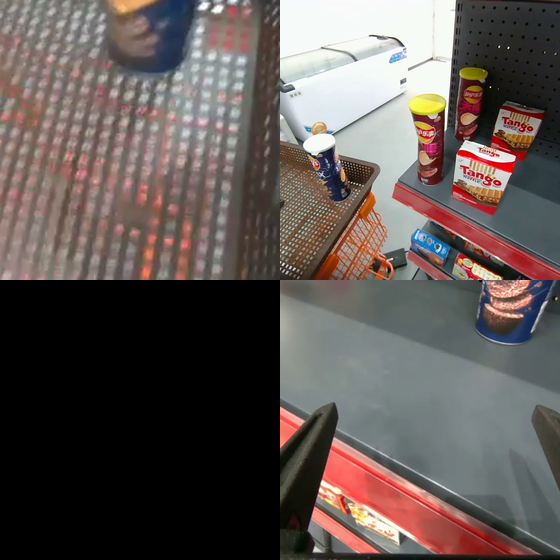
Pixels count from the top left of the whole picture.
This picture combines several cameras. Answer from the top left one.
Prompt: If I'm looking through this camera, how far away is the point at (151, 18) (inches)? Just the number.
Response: 11.6

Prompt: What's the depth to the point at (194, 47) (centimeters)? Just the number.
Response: 38.2

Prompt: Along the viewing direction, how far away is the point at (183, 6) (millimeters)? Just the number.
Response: 293

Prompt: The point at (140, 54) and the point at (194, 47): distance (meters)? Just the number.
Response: 0.068

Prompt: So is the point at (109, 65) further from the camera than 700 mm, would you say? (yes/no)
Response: No

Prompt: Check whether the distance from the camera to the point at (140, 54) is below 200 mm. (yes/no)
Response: No

